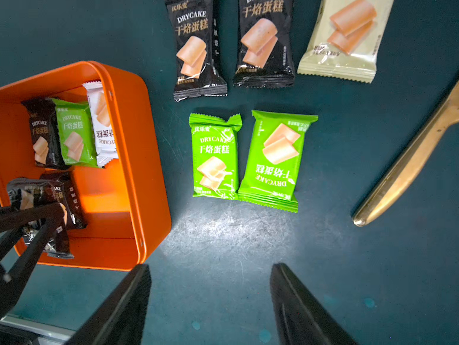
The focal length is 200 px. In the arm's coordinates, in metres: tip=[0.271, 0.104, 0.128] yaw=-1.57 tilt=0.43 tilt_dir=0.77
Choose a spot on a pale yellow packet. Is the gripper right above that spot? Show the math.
Pale yellow packet: pixel (346, 33)
Going straight down, the gripper lands at: (241, 202)
Error right in the image ~ 0.073 m
Error up in the image ~ 0.132 m
Image right, in the arm's axes = (cos(yaw), sin(yaw)) = (cos(-1.57), sin(-1.57)) = (0.001, -1.000)
Image up, in the arm's axes = (-sin(yaw), cos(yaw)) = (1.000, 0.001)
Move = error right * image right + error up * image up = 0.073 * (0.001, -1.000) + 0.132 * (1.000, 0.001) = (0.132, -0.073) m
Goal = tip + move = (0.271, 0.104) + (0.132, -0.073) = (0.403, 0.031) m
Distance to move = sqrt(0.132**2 + (-0.073)**2) = 0.151 m
Lined up (within 0.02 m)? 0.151 >= 0.02, so no
